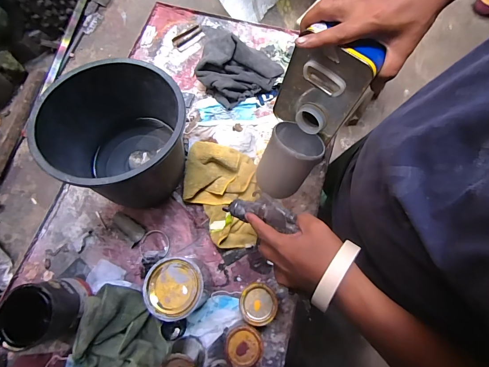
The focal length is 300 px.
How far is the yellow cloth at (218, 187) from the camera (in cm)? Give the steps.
Opposite edges: (219, 144), (219, 248)
True size ≈ 23.9 cm
Apparent size = 248 − 144 = 104 px
Depth = focal length × true size / apparent size = 300 × 23.9 / 104 = 68.9 cm
